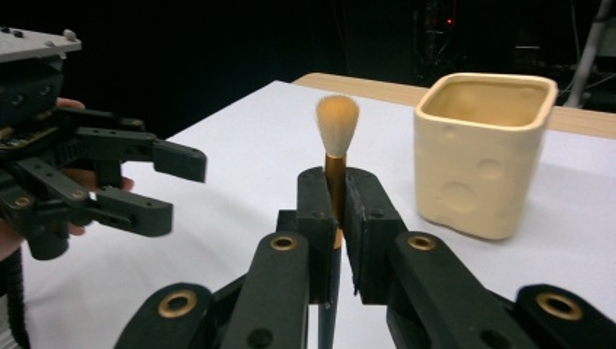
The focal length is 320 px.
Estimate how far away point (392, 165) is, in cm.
36.3
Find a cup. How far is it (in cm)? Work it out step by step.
Location: (481, 112)
Edge pixels: (451, 227), (493, 75)
Apparent span = √((493 − 451)² + (227 − 75)²) = 158 px
Actual span ≈ 12.8 cm
Depth = focal length × actual span ÷ apparent span = 320 × 12.8 ÷ 158 = 25.9 cm
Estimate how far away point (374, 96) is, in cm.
56.0
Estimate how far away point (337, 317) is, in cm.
23.5
